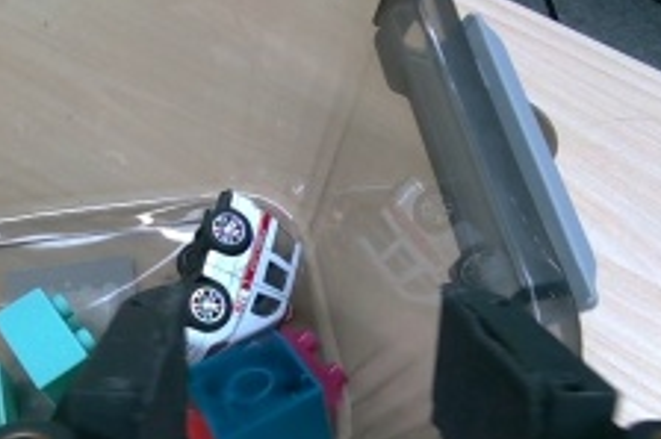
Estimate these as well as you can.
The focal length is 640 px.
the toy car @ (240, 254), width 4.1 centimetres.
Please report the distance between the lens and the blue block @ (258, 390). 20.8 centimetres.
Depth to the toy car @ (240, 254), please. 21.8 centimetres.
